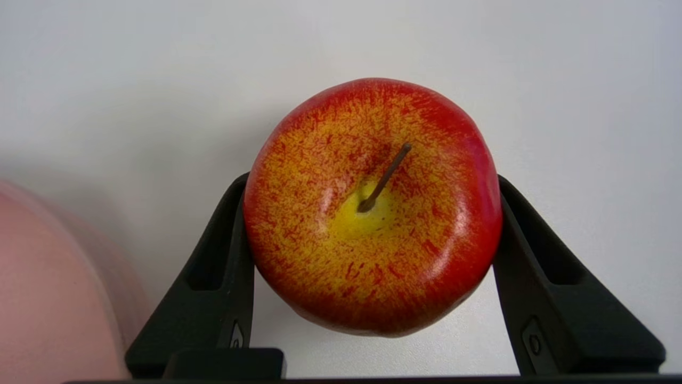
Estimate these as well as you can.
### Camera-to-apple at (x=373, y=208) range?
8.8 cm

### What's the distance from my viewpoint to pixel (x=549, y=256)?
8.7 cm

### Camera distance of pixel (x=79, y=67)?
17.3 cm

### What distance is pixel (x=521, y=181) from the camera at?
18.8 cm

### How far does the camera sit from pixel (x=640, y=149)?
19.8 cm

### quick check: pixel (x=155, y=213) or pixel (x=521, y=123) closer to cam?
pixel (x=155, y=213)

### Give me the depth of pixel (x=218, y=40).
18.2 cm

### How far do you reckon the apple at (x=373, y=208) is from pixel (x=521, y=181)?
13.4 cm

